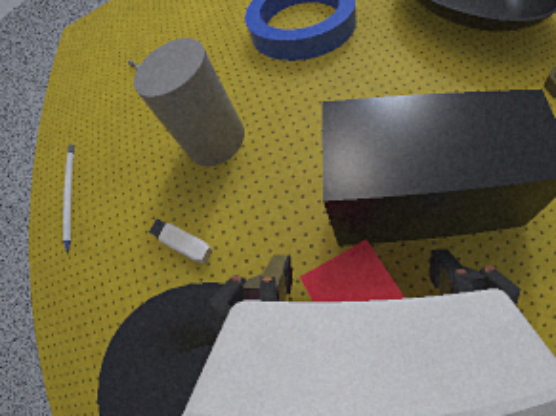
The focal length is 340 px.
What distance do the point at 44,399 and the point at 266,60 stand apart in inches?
60.33

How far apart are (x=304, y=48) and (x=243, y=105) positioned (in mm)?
71

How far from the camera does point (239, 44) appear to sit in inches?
11.95

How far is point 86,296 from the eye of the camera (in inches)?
9.39

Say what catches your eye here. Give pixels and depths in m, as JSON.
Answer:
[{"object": "block", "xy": [352, 277], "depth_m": 0.162}, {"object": "plug", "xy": [182, 241], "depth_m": 0.224}, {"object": "pen", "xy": [67, 199], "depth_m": 0.273}, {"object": "cylinder", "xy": [190, 102], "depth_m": 0.192}]

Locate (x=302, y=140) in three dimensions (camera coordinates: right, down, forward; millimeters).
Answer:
(18, -49, 243)

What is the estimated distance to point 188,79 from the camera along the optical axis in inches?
7.07

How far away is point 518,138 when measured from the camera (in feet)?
0.426

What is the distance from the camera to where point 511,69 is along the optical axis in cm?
22.1

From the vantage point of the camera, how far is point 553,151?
12.2 centimetres

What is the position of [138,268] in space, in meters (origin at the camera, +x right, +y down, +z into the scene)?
(-0.102, 0.046, 0.237)

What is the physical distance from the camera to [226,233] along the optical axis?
230 millimetres

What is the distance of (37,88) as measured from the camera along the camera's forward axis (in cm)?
186.4

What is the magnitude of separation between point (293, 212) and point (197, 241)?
6.6 cm
